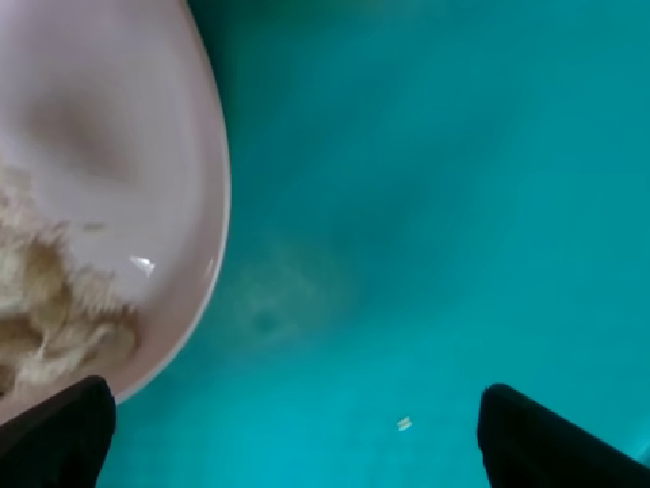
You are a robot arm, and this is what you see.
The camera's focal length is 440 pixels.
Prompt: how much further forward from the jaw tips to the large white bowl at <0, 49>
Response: 0.046 m.

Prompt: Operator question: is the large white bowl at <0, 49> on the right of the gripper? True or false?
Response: False.

